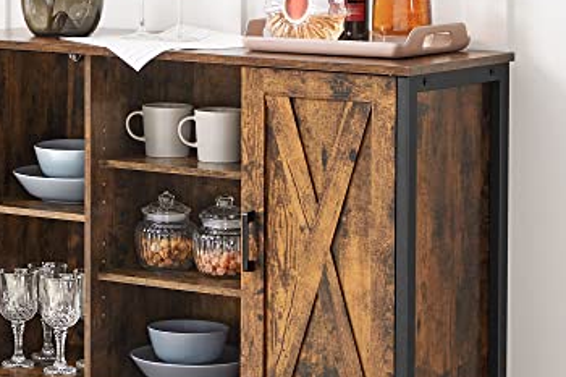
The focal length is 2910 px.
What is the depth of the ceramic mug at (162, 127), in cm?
627.6
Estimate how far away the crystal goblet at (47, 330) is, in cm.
667.9
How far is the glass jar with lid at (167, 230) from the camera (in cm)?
628.8
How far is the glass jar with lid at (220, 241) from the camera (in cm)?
615.0
